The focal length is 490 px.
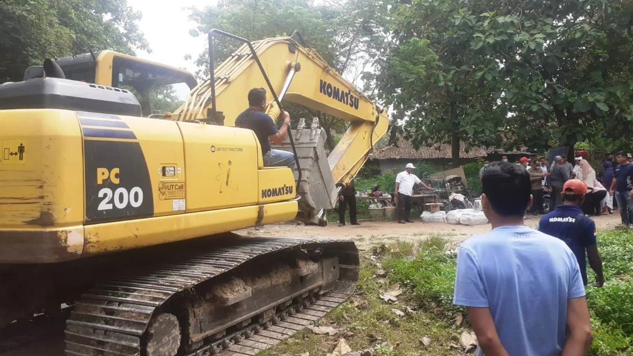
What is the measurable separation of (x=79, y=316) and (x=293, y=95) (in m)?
3.50

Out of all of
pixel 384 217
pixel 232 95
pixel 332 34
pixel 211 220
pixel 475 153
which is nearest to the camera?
pixel 211 220

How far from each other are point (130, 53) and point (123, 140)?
19073 millimetres

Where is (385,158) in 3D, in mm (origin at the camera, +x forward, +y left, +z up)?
(29899, -4172, 1195)

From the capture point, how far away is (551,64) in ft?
40.2

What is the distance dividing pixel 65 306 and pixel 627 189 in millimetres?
10119

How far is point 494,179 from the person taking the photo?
189cm

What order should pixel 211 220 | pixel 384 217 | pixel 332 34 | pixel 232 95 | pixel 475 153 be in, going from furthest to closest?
pixel 475 153, pixel 332 34, pixel 384 217, pixel 232 95, pixel 211 220

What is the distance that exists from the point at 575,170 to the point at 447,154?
18422 mm

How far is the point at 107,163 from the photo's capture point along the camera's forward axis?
2990mm

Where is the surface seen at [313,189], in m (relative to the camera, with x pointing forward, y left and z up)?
(5.42, 0.03, -0.13)

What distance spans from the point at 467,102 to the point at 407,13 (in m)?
3.03

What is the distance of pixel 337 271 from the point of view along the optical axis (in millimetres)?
5799

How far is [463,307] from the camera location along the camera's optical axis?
477cm

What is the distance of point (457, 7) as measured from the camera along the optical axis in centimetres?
1330

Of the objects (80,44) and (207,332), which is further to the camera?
(80,44)

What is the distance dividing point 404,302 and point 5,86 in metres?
4.19

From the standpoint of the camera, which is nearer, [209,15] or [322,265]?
[322,265]

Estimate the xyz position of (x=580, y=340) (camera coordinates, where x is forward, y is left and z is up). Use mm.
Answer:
(1746, -939, -578)

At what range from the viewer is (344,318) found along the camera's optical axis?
16.1 ft

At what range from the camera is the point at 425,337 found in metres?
4.32

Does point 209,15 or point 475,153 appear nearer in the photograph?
point 209,15

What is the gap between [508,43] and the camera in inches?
472
